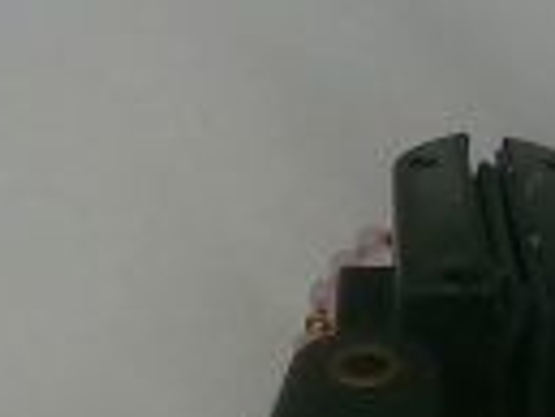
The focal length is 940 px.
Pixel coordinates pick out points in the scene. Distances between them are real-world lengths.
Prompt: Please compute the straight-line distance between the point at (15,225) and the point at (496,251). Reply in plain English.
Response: The real-world distance between the point at (15,225) and the point at (496,251) is approximately 11.3cm.

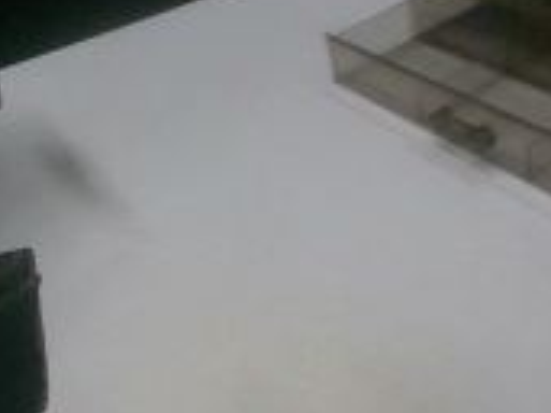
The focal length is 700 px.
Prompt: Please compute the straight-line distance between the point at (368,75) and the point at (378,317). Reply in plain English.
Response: The real-world distance between the point at (368,75) and the point at (378,317) is approximately 16.2cm.

